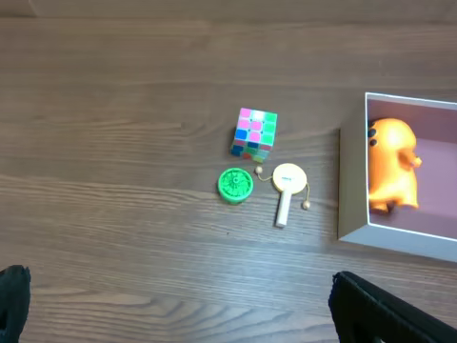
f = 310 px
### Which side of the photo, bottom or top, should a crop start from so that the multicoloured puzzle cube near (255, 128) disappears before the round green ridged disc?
top

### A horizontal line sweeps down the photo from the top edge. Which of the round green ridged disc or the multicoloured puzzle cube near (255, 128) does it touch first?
the multicoloured puzzle cube

